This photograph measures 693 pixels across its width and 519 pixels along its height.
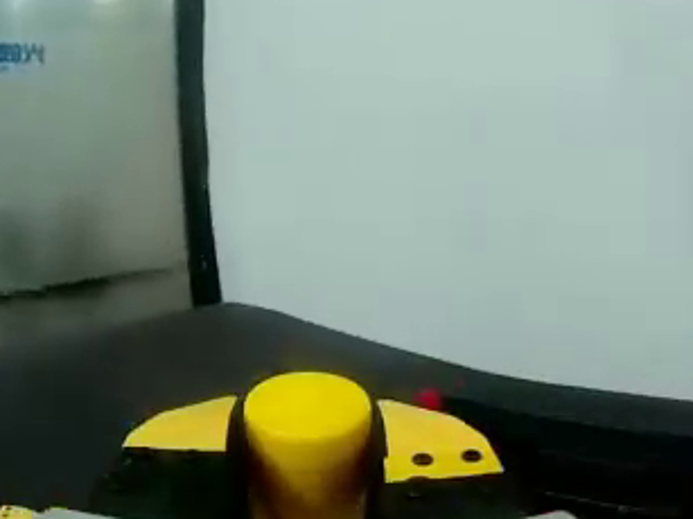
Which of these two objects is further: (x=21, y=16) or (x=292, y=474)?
(x=21, y=16)

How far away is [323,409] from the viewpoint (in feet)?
0.352

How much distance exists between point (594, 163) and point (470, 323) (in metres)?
0.247

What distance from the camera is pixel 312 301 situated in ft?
2.568

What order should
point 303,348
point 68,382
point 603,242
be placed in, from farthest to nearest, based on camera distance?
point 303,348 → point 68,382 → point 603,242

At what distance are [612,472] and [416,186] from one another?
445 mm

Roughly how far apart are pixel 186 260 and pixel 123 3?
0.561 m

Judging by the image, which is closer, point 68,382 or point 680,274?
point 680,274

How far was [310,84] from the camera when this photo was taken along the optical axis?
695 millimetres

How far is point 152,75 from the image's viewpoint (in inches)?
34.05

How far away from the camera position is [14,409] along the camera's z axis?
17.76 inches

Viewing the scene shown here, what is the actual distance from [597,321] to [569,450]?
27.0 centimetres

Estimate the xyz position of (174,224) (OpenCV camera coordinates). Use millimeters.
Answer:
(-357, -67, 950)

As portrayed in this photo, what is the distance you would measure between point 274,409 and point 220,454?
2.4 cm

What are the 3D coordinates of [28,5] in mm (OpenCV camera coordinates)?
(-596, -453, 651)

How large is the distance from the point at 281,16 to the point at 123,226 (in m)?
0.503

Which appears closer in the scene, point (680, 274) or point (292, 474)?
point (292, 474)

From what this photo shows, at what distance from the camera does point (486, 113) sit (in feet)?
1.674

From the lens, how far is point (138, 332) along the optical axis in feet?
2.455

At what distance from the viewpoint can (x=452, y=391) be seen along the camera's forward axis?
52.3 centimetres

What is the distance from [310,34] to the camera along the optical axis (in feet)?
2.210

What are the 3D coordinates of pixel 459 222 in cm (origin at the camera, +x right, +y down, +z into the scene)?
(13.7, -4.3, 56.6)

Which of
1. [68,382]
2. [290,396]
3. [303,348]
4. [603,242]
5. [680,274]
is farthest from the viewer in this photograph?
[303,348]
